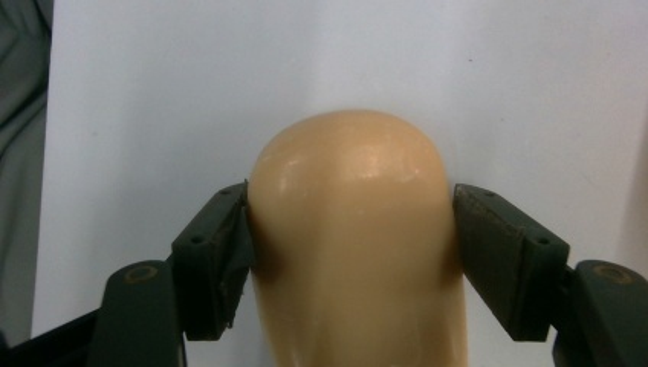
### Estimate how far the surface at [476, 182] lies from the surface at [333, 311] in the physical scene. [mm]
64 millimetres

### Compare the depth of the surface at [471, 182] and the surface at [333, 311]. Which is farther?
the surface at [471, 182]

### Estimate the camera's range to the surface at [69, 63]. [mm]
88 millimetres

### which of the surface at [231, 92] and the surface at [80, 347] does the camera see from farther away
the surface at [231, 92]

